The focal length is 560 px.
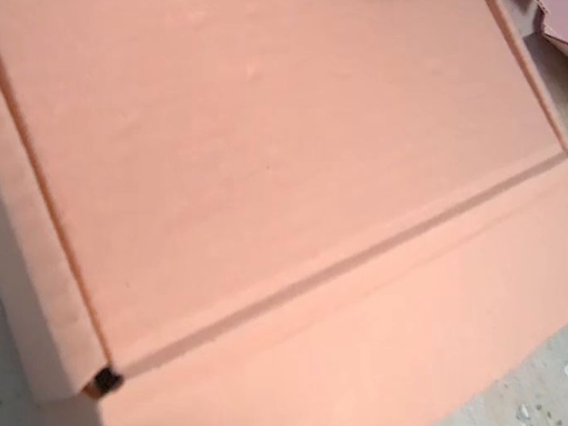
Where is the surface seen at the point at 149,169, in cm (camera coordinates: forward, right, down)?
(10.1, -2.5, -0.7)

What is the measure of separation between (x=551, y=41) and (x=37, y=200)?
248 millimetres

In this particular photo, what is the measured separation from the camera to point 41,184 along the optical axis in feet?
0.29

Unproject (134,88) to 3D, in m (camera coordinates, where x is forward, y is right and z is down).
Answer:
(0.104, -0.029, -0.022)

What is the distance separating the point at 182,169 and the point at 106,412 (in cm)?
4.3

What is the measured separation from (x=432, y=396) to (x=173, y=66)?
9.0cm

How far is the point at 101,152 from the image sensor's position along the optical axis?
3.77 inches

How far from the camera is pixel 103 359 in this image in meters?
0.09

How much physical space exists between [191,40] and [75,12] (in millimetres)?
25

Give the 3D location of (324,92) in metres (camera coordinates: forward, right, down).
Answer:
(0.132, 0.008, -0.025)

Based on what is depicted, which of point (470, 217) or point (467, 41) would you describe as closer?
point (470, 217)

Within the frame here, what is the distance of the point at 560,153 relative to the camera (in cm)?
17.7

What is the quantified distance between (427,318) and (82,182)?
8.4 cm

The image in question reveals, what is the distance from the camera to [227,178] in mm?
110

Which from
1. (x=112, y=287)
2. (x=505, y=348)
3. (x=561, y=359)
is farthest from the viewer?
(x=561, y=359)

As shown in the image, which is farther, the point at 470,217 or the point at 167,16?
the point at 470,217

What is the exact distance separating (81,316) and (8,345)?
4.0cm

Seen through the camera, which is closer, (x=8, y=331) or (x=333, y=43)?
(x=8, y=331)

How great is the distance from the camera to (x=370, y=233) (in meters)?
0.13

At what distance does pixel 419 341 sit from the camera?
13.5 cm

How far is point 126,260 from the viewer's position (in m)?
0.09

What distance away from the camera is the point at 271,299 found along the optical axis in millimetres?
108

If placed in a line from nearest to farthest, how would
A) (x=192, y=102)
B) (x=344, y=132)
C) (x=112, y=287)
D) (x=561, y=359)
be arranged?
(x=112, y=287) < (x=192, y=102) < (x=344, y=132) < (x=561, y=359)
